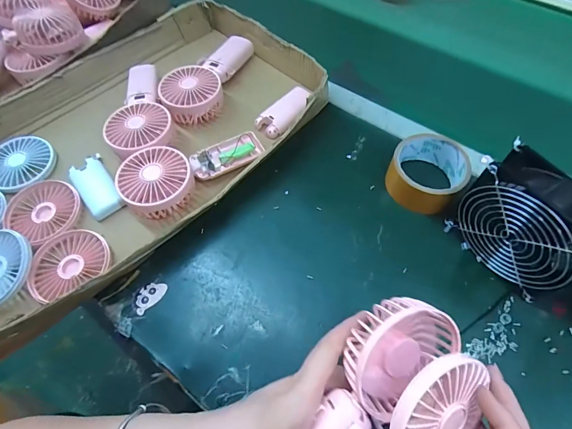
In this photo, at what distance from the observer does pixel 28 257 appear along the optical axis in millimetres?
370

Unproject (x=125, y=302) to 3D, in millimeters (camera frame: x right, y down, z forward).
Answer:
(-178, 98, 370)

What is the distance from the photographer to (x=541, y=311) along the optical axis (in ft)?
1.141

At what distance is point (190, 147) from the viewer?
464 millimetres

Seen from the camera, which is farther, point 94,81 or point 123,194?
point 94,81

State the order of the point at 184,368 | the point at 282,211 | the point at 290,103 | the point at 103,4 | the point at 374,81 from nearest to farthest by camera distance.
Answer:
the point at 184,368
the point at 282,211
the point at 290,103
the point at 103,4
the point at 374,81

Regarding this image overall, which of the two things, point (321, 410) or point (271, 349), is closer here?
point (321, 410)

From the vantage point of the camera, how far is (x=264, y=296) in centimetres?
37.1

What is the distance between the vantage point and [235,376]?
332 millimetres

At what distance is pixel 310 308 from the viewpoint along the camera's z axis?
361 mm

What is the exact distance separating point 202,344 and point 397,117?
15.40 inches

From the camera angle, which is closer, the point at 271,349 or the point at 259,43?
the point at 271,349

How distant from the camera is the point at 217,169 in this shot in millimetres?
430

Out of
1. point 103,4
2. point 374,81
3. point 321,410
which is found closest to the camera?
point 321,410

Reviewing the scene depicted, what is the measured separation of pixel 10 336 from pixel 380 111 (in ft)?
1.675

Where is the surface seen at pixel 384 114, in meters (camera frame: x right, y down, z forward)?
(0.144, -0.146, 0.485)

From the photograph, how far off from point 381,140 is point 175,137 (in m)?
0.285

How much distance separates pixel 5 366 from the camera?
91.2 centimetres

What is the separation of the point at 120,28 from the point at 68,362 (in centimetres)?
96.4

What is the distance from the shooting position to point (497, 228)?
33.4 cm

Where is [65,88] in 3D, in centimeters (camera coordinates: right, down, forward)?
(-32.9, -18.8, 49.8)

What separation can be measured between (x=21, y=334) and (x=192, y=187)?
230mm

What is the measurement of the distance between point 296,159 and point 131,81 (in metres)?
0.281
